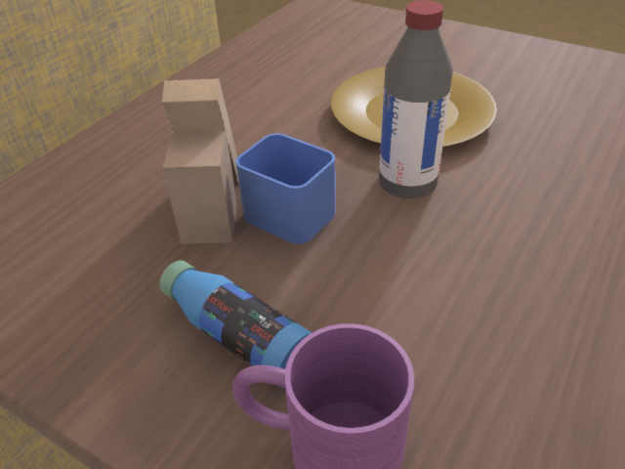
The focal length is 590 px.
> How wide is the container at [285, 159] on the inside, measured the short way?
2 in.
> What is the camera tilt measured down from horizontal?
42 degrees.
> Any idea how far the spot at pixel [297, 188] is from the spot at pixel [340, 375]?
7 in.
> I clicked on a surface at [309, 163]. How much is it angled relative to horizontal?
90 degrees.
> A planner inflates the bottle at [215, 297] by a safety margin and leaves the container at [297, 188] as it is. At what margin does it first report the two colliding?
3 in.
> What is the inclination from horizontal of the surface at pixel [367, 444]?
90 degrees.
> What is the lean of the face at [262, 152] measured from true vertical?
0 degrees.
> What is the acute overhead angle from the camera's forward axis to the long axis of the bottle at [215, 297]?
49 degrees.
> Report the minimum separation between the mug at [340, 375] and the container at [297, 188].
6 in.
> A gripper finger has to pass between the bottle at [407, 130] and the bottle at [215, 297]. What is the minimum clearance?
8 in.
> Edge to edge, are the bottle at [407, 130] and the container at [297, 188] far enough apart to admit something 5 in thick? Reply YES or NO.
NO.
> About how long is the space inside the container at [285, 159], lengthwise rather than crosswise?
3 in.
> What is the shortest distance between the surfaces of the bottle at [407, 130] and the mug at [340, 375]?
9 in.
